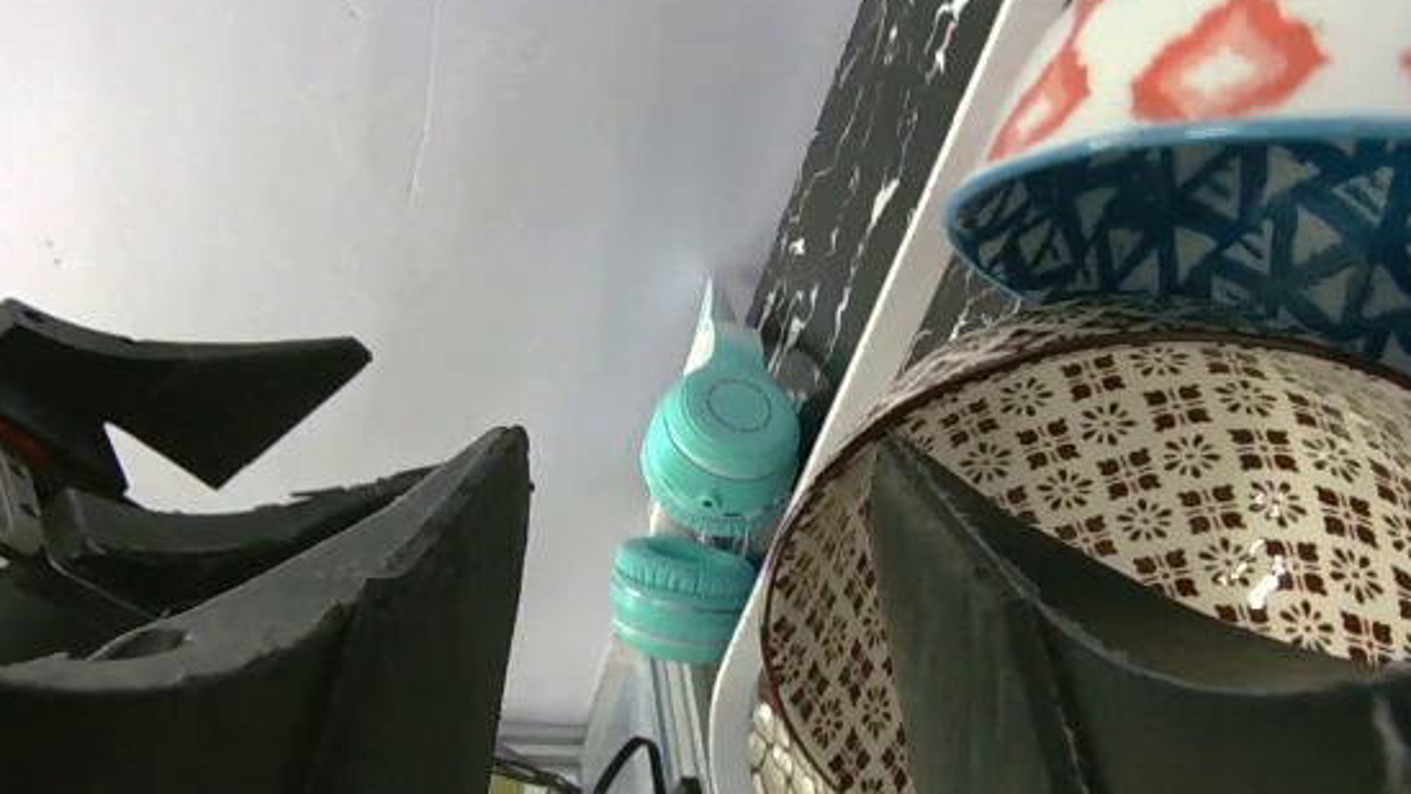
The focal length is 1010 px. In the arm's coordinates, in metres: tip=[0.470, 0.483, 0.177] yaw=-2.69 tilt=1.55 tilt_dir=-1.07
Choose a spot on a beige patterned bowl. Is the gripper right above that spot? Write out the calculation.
Beige patterned bowl: pixel (1276, 484)
Where the gripper would land: (1319, 558)
Error right in the picture ≈ 0.003 m
Error up in the picture ≈ 0.012 m
Picture right, in the arm's axes = (cos(yaw), sin(yaw)) = (cos(-2.69), sin(-2.69)) = (-0.900, -0.436)
Picture up, in the arm's axes = (-sin(yaw), cos(yaw)) = (0.436, -0.900)
Move = error right × picture right + error up × picture up = 0.003 × (-0.900, -0.436) + 0.012 × (0.436, -0.900) = (0.003, -0.012) m
Goal = tip + move = (0.470, 0.483) + (0.003, -0.012) = (0.473, 0.471) m
Distance to move = √(0.003² + (-0.012)²) = 0.012 m
Lined up (within 0.02 m)? 0.012 < 0.02, so yes
